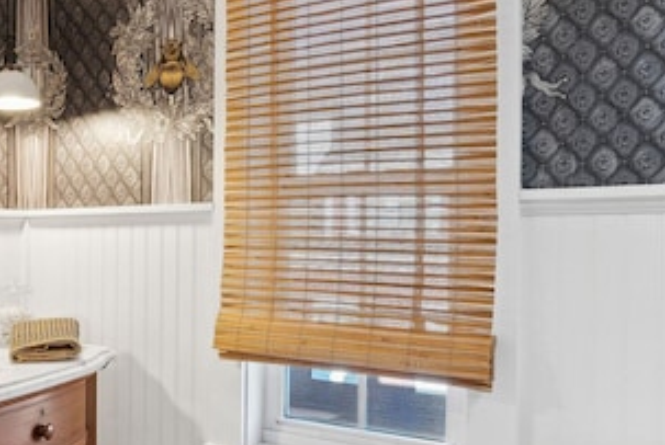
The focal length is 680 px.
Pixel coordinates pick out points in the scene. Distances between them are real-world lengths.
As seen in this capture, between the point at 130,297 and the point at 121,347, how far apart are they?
180mm

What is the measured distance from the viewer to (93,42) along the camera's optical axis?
2.26 m

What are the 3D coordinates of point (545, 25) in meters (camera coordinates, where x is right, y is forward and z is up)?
(0.48, 1.77, 0.47)

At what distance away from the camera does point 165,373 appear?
2.11 metres

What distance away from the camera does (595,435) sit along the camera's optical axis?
1.70 meters

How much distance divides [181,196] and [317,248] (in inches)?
20.1

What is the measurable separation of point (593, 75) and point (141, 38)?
1320 millimetres

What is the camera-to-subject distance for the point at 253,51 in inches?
78.0

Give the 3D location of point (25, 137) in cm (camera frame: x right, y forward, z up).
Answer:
(-113, 232, 32)

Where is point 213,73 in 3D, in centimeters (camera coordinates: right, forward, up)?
(-37, 207, 46)

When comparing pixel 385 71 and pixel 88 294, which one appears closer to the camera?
pixel 385 71

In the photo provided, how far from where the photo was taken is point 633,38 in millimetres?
1705

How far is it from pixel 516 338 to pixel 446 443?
39 centimetres

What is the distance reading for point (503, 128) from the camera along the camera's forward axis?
174cm

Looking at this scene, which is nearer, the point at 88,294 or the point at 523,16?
the point at 523,16

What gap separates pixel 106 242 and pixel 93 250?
0.07 metres

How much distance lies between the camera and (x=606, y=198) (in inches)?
66.5

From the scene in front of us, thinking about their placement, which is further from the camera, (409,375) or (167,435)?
(167,435)

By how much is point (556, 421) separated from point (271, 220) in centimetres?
87

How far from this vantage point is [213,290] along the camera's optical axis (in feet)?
6.67

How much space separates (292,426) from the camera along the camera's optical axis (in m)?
2.06
